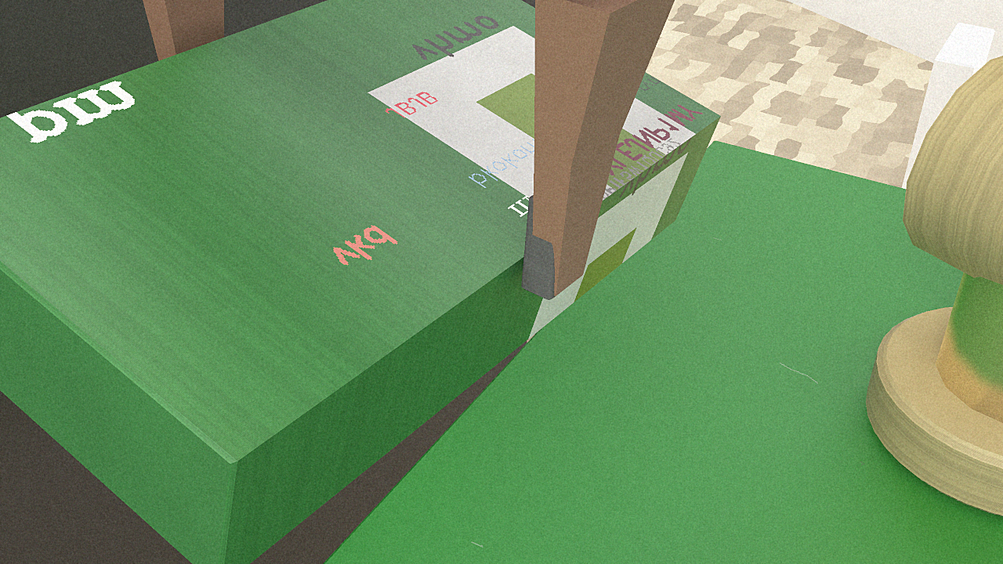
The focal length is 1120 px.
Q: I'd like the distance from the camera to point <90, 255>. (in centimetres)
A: 20 cm
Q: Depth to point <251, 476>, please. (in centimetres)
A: 19 cm
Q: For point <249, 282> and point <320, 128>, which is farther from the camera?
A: Point <320, 128>
